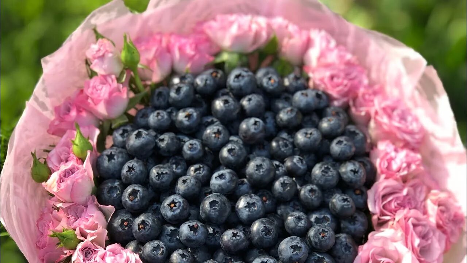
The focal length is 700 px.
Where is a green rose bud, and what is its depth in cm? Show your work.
Pixel: (130, 54)
Edge pixels: (125, 33), (133, 71)
Size in pixels = sqrt((133 - 125)**2 + (71 - 33)**2) = 39 px
True size ~ 2.0 cm
Depth = focal length * true size / size in pixels = 700 * 2.0 / 39 = 35.9 cm
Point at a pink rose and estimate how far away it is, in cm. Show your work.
Pixel: (238, 31)
Edge pixels: (203, 30), (271, 34)
Size in pixels = sqrt((271 - 203)**2 + (34 - 30)**2) = 68 px
True size ~ 3.7 cm
Depth = focal length * true size / size in pixels = 700 * 3.7 / 68 = 38.1 cm
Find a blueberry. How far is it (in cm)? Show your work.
Pixel: (111, 162)
Edge pixels: (99, 176), (123, 149)
Size in pixels = sqrt((123 - 99)**2 + (176 - 149)**2) = 36 px
True size ~ 1.8 cm
Depth = focal length * true size / size in pixels = 700 * 1.8 / 36 = 35.0 cm
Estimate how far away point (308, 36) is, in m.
0.397
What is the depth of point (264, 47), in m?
0.397
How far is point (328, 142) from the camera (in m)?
0.361
